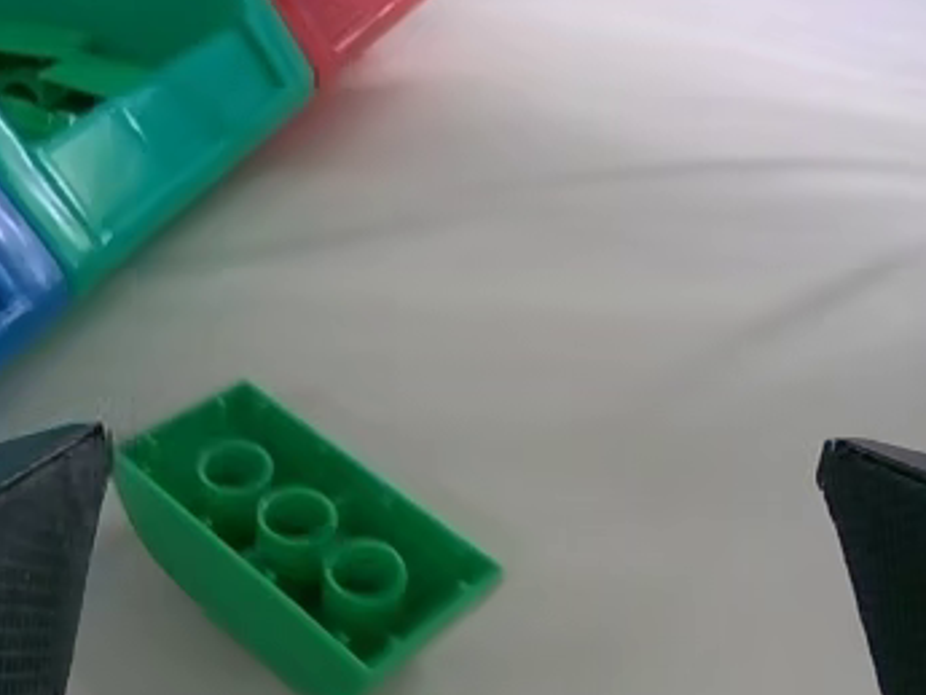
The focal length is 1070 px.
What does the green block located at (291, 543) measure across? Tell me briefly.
roughly 3.5 centimetres
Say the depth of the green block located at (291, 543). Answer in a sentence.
Its depth is about 16.6 centimetres.
